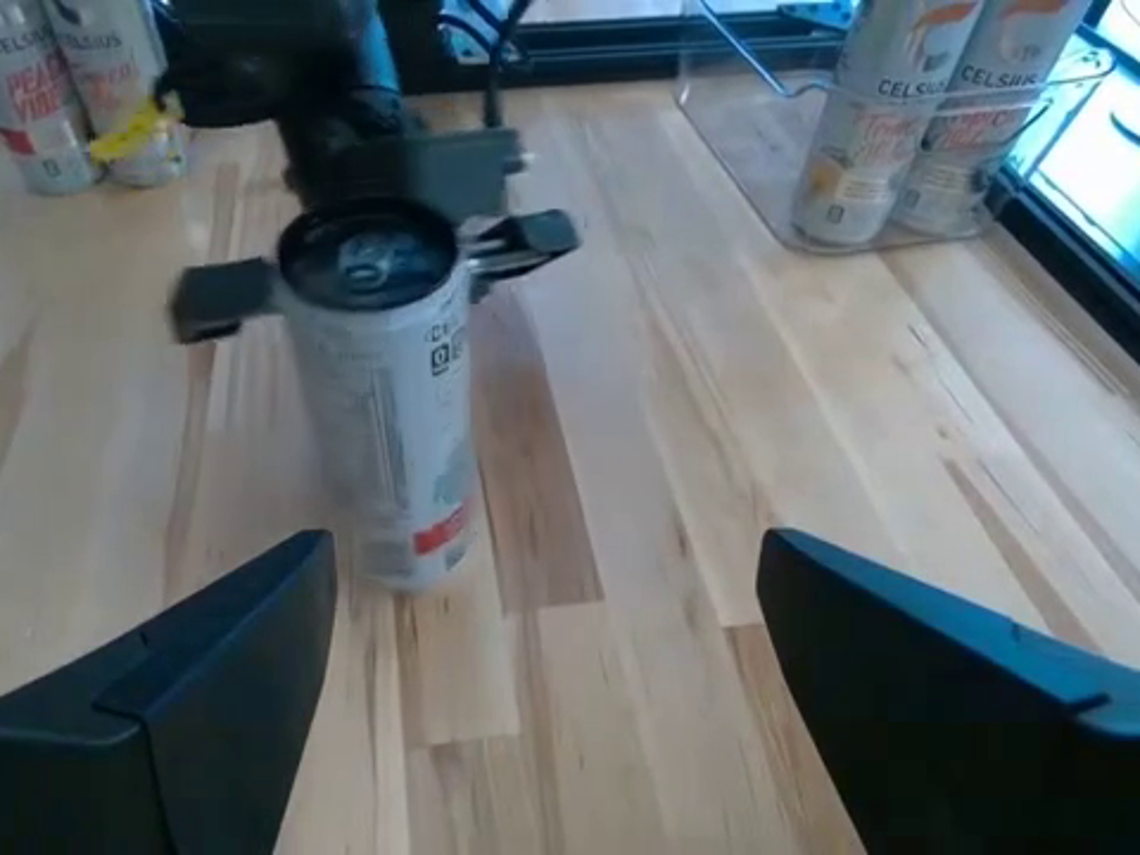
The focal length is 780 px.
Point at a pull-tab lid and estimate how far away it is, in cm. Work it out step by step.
Location: (366, 250)
Opposite edges: (279, 254), (457, 254)
Apparent size = 457 - 279 = 178 px
Physical size ~ 5.6 cm
Distance from the camera = focal length * physical size / apparent size = 780 * 5.6 / 178 = 24.5 cm
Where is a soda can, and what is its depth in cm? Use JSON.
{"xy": [906, 39], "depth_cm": 38.6}
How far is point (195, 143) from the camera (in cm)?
56.1
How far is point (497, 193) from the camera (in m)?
0.290
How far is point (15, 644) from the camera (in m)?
0.309
